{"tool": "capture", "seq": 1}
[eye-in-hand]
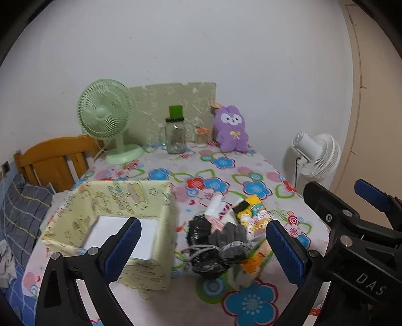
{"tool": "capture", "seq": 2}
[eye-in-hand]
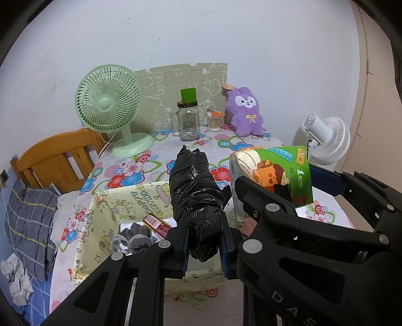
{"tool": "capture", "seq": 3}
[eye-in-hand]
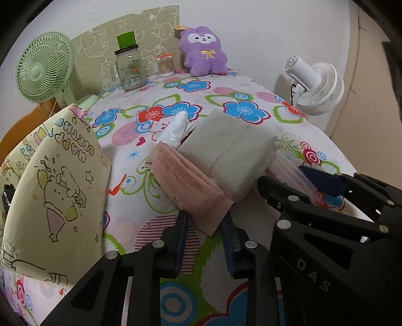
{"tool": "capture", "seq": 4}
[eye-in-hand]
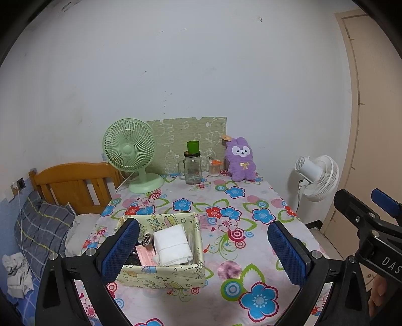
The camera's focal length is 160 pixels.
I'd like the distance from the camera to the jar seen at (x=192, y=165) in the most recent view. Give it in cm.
66.9
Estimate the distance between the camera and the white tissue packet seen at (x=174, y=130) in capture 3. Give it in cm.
18.1
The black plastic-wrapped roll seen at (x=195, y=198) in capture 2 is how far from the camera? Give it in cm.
11.7
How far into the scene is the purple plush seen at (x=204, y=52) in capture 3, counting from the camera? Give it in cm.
35.4
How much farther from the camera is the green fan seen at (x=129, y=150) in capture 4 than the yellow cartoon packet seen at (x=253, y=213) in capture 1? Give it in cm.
27.1
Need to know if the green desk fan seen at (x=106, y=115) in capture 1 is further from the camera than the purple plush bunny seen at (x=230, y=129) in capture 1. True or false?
False
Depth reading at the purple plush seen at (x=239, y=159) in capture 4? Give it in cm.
70.1
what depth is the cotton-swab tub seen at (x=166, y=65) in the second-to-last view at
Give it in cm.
40.0
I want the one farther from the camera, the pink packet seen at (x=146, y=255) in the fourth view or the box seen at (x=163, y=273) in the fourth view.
pink packet
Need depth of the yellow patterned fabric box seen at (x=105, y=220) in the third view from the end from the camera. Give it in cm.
22.4
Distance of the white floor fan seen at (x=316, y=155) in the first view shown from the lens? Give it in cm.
63.2
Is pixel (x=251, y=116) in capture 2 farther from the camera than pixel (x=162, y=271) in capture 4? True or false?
True
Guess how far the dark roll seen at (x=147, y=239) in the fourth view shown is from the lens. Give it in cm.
30.6
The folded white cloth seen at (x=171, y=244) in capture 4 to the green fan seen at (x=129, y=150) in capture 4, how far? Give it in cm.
38.3
